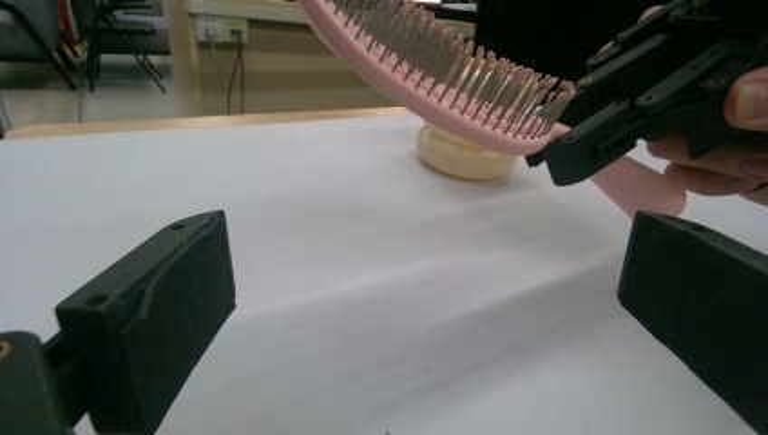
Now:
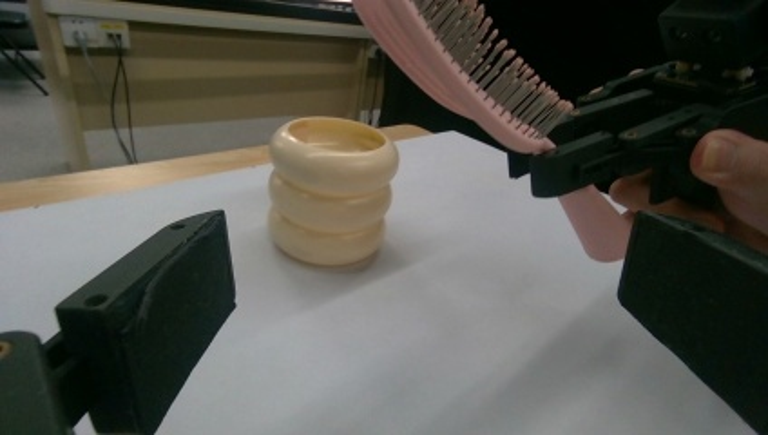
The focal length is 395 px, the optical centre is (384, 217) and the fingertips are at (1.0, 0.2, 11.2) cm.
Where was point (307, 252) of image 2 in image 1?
[454, 163]
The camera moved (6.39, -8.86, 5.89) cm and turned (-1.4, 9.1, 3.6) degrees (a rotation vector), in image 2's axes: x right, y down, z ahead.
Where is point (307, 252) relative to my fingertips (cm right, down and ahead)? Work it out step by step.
Match in image 1: (454, 163)
Lens distortion: small
Without the rotation = (454, 163) rotated by (1.4, -9.1, -3.6) degrees = (387, 152)
Parallax in y = 152 - 252 = -100 px
Pixels from centre = 152 - 217 = -65 px
Depth = (focal length * move down - pixels from centre * move ahead) / parallax = (395 * (-8.86) - (-65) * 5.89) / (-100) = (-3499.7 - (-382.85)) / (-100) = -3116.85 / (-100) = 31.2 cm
Right of the camera = (x - centre x) * depth / focal length = (307 - 384) * 31.2 / 395 = -6.1 cm
Down from the camera = (y - centre y) * depth / focal length = (252 - 217) * 31.2 / 395 = 2.8 cm
Offset = (right, down, depth) - fingertips = (-6.1, 2.8, 31.2) - (1.0, 0.2, 11.2) = (-7.1, 2.6, 20.0) cm
Is that point where the fingertips would close? no
